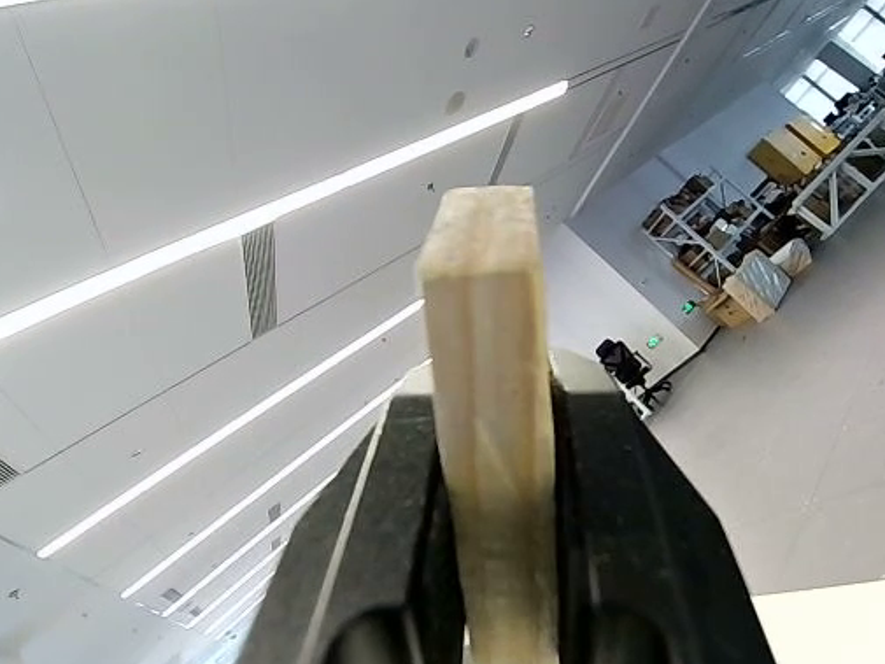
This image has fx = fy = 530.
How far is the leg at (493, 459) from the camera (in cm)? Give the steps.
Actual span ≈ 1.4 cm
Edges: (442, 465), (554, 454)
Span in pixels = √((554 − 442)² + (465 − 454)²) = 113 px
Distance from the camera = focal length × actual span / span in pixels = 530 × 1.4 / 113 = 6.6 cm
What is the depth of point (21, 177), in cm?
160.4
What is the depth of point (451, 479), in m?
0.067
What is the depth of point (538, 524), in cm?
7.0
